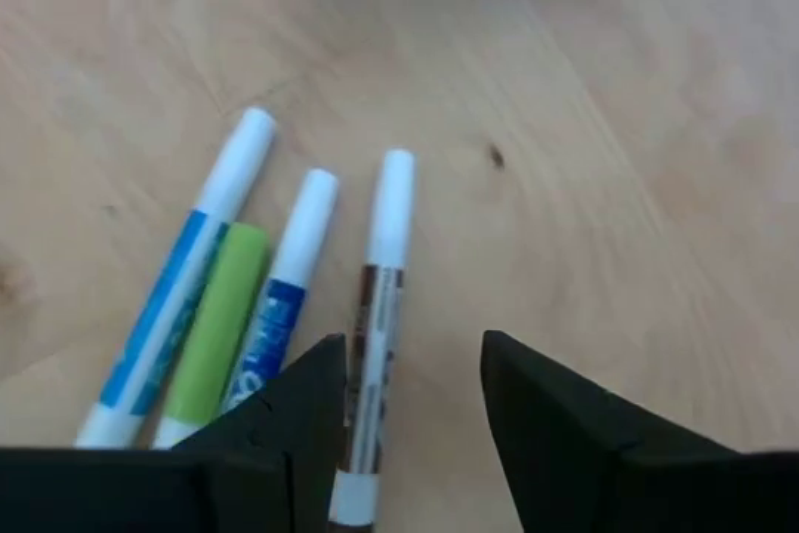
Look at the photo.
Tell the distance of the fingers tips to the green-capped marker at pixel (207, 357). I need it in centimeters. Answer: That's about 4.7 cm.
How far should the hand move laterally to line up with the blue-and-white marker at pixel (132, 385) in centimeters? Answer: 6.3 cm to the left, roughly.
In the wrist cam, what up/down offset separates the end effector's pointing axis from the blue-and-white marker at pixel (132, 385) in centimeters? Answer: Offset is 0.8 cm down.
